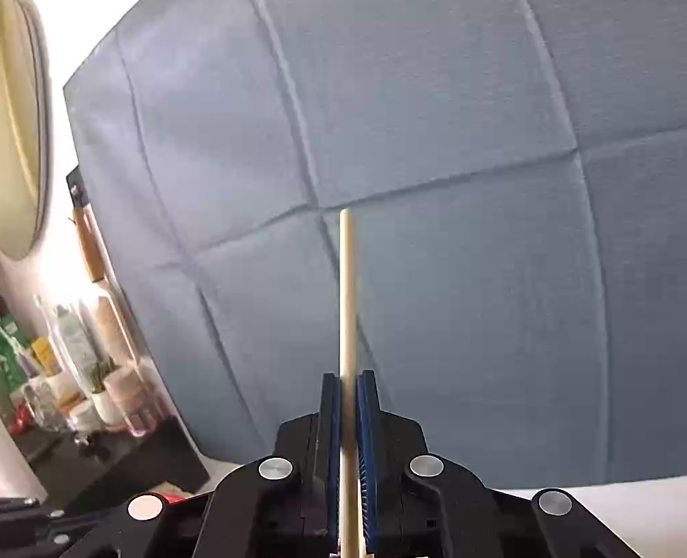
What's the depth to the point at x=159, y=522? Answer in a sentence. The distance from the camera to the point at x=159, y=522 is 6 centimetres.
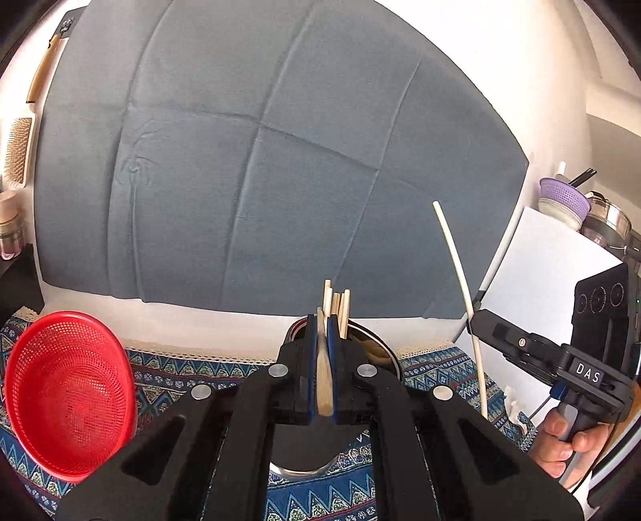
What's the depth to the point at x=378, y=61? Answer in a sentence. The distance from the camera to the point at x=378, y=61 is 29 centimetres.
